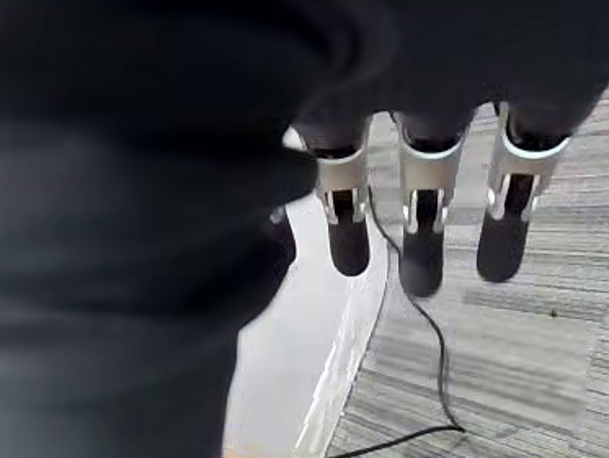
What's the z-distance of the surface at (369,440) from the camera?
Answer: 69.3 cm
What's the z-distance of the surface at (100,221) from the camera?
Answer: 5.1 cm
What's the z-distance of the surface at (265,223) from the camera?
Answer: 6.8 cm
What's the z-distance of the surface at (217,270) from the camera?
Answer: 6.2 cm
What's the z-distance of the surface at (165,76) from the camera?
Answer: 5.1 cm
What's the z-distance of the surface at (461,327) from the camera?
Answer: 70.1 cm
